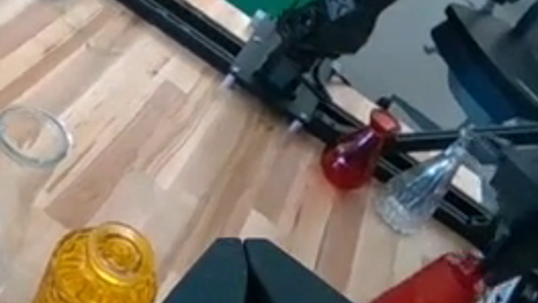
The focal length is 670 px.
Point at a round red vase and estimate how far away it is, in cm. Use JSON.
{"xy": [352, 158], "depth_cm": 81.5}
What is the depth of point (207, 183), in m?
0.724
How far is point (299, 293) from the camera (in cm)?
8.3
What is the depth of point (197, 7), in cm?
96.9
